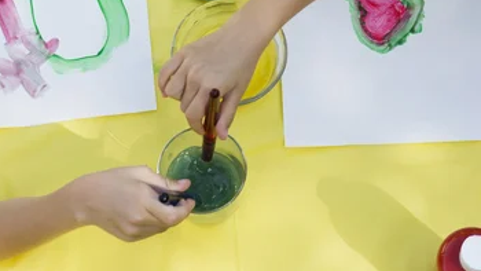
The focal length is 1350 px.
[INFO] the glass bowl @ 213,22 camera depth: 136cm
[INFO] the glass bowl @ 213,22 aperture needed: 11cm
